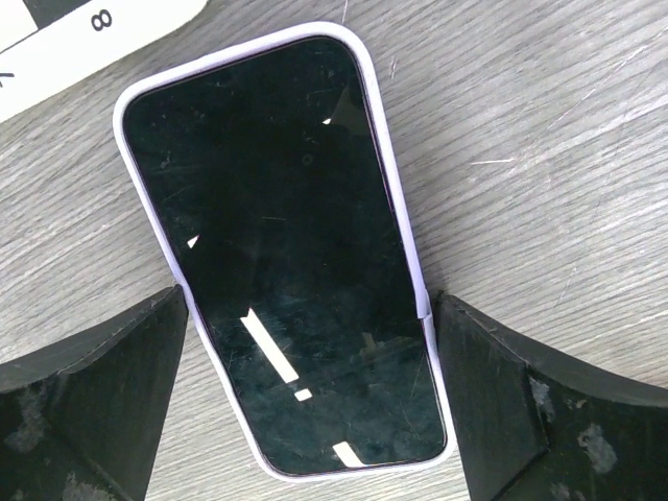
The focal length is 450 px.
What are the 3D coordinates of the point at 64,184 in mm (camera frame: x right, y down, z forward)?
(-90, -22, 147)

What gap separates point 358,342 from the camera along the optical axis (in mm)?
148

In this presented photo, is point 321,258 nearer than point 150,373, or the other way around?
point 150,373

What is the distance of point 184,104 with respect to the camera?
0.124 meters

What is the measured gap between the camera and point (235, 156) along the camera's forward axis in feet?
0.422

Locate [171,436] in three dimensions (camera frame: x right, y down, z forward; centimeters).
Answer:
(-6.8, 7.8, 18.5)

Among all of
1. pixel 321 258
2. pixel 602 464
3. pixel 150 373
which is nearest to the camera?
pixel 602 464

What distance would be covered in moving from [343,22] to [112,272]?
0.373ft

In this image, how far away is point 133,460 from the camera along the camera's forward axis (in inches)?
4.17

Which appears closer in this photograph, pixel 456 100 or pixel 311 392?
pixel 456 100

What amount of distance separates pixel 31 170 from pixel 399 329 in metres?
0.132

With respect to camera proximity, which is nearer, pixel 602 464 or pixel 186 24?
pixel 602 464

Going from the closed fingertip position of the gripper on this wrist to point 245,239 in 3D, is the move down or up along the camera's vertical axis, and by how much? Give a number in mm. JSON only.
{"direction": "up", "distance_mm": 21}

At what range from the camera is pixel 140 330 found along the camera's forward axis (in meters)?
0.110

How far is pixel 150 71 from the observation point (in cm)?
13.2

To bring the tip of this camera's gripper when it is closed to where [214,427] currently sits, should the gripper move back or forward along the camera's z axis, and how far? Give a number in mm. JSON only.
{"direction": "forward", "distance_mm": 32}

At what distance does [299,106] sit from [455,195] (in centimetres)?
5.4

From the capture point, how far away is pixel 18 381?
0.235ft

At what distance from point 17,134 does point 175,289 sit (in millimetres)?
73

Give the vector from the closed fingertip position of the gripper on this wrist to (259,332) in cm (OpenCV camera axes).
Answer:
(-1.7, 1.0, 0.1)

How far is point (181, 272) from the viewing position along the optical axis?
145mm

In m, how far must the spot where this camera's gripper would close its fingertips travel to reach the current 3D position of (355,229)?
0.032

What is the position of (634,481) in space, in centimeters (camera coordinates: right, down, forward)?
(4.0, 3.1, 6.1)

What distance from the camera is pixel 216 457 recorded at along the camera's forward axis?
0.615ft

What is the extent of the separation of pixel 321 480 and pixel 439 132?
147mm

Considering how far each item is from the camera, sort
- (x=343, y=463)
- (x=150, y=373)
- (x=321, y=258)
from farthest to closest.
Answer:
(x=343, y=463) > (x=321, y=258) > (x=150, y=373)
